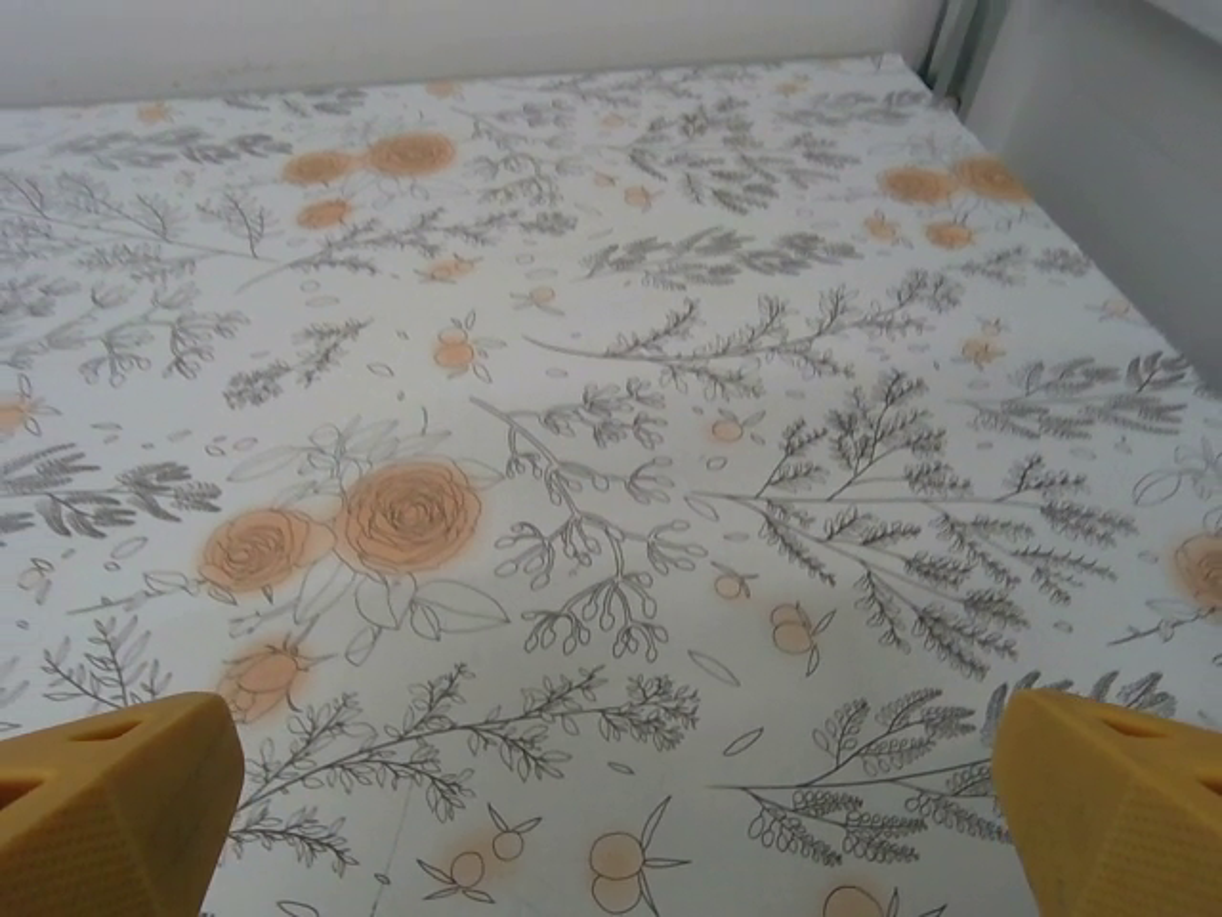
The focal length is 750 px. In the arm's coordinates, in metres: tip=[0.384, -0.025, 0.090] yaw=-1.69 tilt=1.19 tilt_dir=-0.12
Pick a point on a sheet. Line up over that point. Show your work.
Sheet: pixel (617, 467)
Where the gripper would land: (619, 881)
Gap right in the image ≈ 0.001 m
Gap up in the image ≈ 0.109 m
Image right, in the arm's axes = (cos(yaw), sin(yaw)) = (cos(-1.69), sin(-1.69)) = (-0.119, -0.993)
Image up, in the arm's axes = (-sin(yaw), cos(yaw)) = (0.993, -0.119)
Move = gap right × image right + gap up × image up = 0.001 × (-0.119, -0.993) + 0.109 × (0.993, -0.119) = (0.108, -0.014) m
New position = tip + move = (0.384, -0.025) + (0.108, -0.014) = (0.492, -0.039) m
Length of the move = √(0.108² + (-0.014)²) = 0.109 m
Lined up before the move (within 0.02 m)? 0.109 ≥ 0.02, so no
